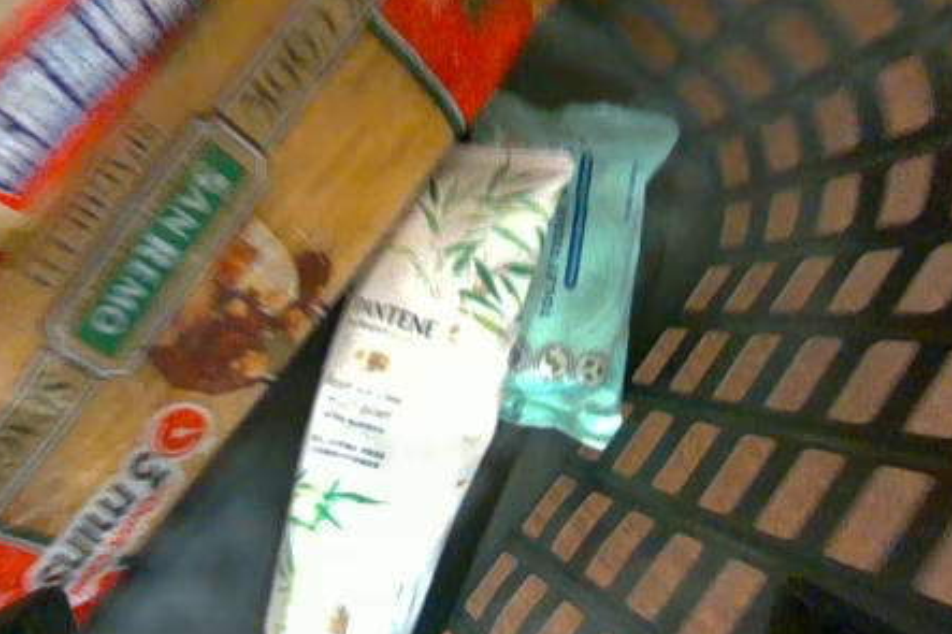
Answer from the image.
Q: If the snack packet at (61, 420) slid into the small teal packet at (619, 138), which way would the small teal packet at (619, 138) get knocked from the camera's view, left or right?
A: right
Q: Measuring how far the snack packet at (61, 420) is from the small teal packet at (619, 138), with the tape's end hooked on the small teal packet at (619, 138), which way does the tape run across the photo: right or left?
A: left
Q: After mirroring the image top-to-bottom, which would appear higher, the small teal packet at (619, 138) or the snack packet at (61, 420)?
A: the snack packet
